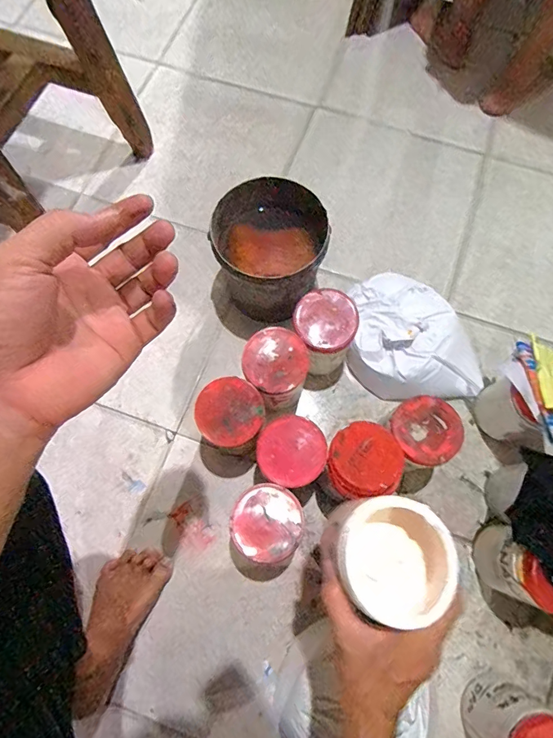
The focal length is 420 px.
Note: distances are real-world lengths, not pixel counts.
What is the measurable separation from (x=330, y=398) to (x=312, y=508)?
0.194 meters

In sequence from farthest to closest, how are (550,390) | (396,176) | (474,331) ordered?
(396,176)
(474,331)
(550,390)

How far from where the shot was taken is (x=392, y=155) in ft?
3.067

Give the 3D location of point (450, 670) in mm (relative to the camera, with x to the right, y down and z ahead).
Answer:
(269, 467, 646)

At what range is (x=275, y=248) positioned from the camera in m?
0.716

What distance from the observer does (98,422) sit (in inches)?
29.37

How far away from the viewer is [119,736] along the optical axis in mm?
603

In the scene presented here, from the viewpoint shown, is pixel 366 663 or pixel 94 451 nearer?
pixel 366 663

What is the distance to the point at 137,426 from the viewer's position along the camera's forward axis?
0.747 meters

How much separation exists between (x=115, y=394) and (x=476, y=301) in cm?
72.1

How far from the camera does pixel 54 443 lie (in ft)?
2.402

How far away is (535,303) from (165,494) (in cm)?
79.7

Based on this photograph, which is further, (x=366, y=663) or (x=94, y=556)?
(x=94, y=556)

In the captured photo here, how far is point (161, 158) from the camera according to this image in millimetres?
926

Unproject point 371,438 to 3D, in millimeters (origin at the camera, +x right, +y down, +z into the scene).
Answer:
(132, 97, 582)

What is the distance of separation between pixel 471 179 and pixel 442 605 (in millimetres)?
871

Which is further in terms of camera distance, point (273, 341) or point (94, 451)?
point (94, 451)

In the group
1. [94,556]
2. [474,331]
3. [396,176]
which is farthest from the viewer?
[396,176]

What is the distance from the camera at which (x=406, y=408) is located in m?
0.614

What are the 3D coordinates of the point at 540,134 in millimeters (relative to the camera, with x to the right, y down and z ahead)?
(599, -530, 946)

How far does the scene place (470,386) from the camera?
2.468 feet

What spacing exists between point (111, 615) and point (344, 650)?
0.409 meters

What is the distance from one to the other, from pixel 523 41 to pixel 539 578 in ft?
3.491
